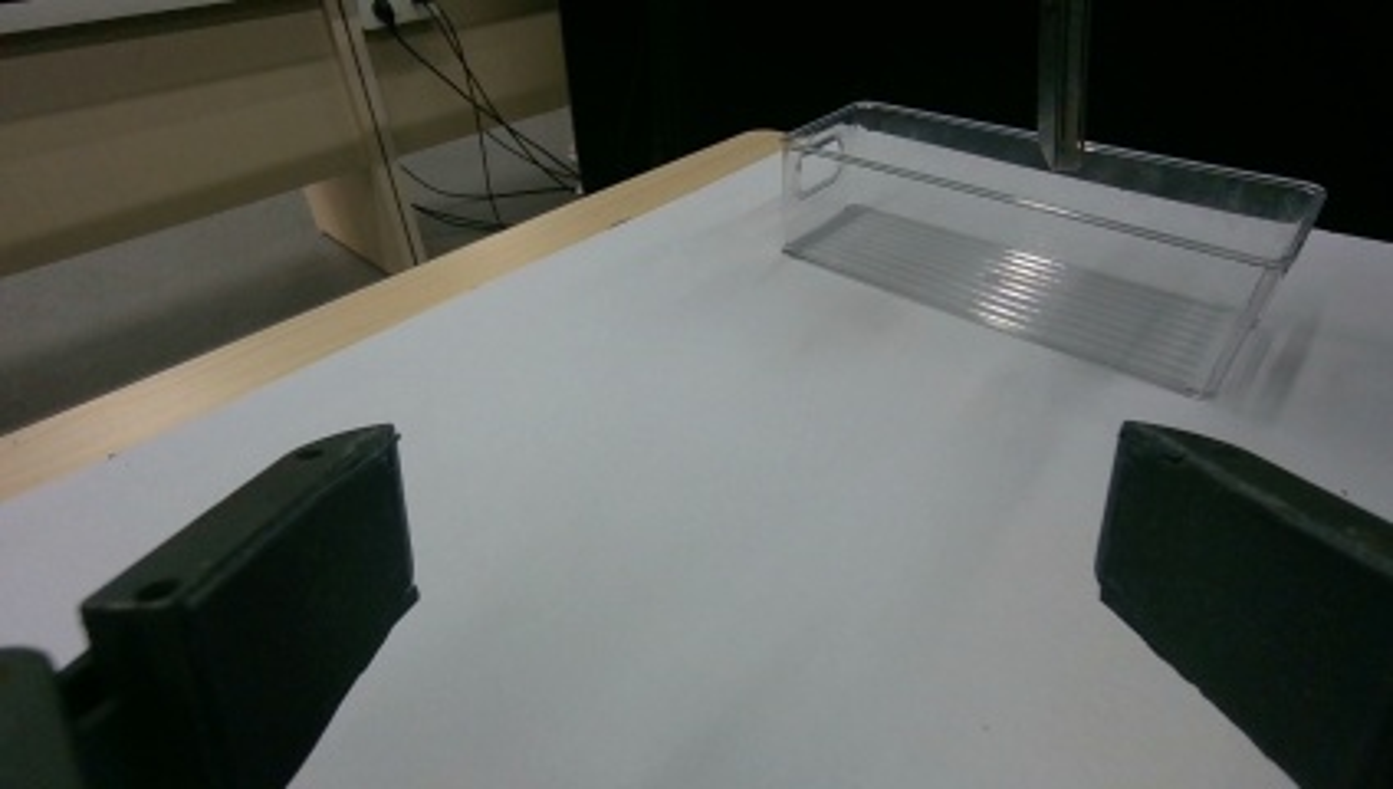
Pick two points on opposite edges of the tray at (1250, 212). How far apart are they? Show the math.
Physical span ≈ 25.0 cm
Edges: (784, 190), (1273, 293)
Apparent span = √((1273 - 784)² + (293 - 190)²) = 500 px
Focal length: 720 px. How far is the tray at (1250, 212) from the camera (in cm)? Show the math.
Depth = focal length · physical span / apparent span = 720 · 25.0 / 500 = 36.0 cm
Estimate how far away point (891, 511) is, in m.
0.29
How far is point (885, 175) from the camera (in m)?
0.40
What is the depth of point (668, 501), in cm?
29.6
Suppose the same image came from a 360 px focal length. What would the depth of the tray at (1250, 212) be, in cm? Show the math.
Depth = focal length · physical span / apparent span = 360 · 25.0 / 500 = 18.0 cm
